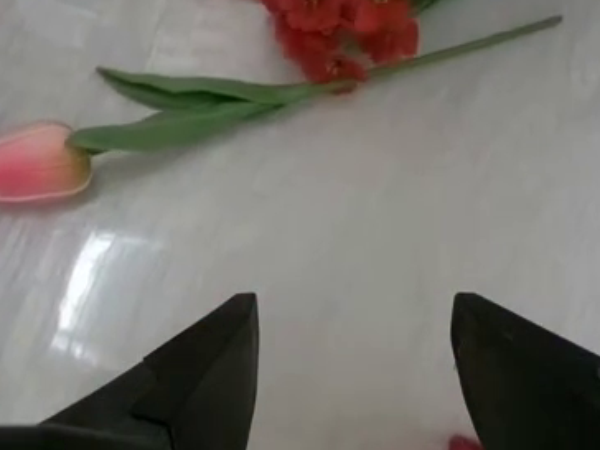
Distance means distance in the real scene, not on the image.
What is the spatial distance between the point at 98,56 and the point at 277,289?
0.141 metres

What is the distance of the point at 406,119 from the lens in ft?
0.937

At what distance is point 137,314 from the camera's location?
9.11 inches

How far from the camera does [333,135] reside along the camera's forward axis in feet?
0.898

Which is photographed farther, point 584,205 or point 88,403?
point 584,205

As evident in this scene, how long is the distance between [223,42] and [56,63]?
0.081m

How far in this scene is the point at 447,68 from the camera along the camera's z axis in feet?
0.982

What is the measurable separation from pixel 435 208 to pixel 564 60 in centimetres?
13.5

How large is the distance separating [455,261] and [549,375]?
0.680ft

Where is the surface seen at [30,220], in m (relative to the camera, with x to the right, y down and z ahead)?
(-0.117, -0.002, 0.232)

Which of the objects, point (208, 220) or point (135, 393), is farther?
point (208, 220)

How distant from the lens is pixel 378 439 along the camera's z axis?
24.1 cm

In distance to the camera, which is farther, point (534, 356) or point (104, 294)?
point (104, 294)

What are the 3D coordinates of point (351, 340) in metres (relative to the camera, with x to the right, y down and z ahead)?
(0.024, 0.054, 0.250)

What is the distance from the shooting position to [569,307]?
0.280 meters

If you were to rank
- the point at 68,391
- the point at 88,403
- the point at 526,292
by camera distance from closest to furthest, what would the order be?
the point at 88,403 → the point at 68,391 → the point at 526,292

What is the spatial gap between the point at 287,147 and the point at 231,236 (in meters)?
0.054

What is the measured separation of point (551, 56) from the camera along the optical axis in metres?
0.318

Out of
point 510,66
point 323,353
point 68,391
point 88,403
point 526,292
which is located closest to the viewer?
point 88,403

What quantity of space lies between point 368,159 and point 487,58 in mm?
101

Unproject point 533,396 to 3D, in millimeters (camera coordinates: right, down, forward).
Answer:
(33, 24, 74)

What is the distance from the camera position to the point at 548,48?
31.9cm

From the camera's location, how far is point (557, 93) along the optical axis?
31.3cm
